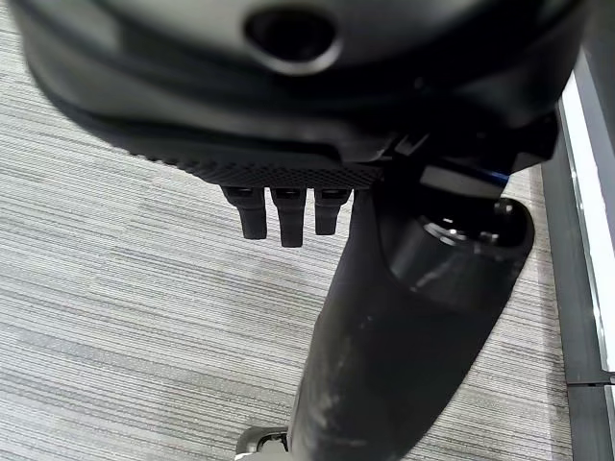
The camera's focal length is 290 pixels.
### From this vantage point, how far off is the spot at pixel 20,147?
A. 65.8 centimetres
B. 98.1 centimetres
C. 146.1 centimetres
A.

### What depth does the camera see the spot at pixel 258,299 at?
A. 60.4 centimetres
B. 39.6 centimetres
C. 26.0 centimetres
A.

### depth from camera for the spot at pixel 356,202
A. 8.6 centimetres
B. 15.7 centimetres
A.

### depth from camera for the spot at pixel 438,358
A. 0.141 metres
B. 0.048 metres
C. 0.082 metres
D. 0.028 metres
C.

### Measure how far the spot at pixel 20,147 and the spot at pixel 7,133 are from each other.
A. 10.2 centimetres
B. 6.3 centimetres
B.

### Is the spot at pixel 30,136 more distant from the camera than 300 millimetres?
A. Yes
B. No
A.

